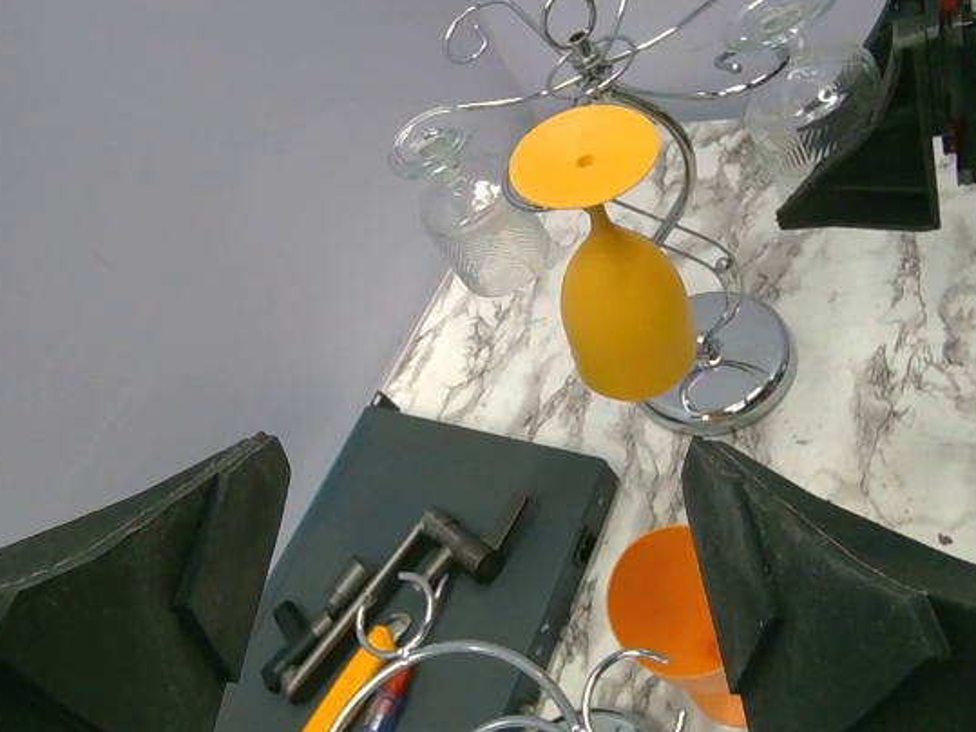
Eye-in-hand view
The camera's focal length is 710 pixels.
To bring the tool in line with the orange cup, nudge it right.
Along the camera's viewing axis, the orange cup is 43 cm out.
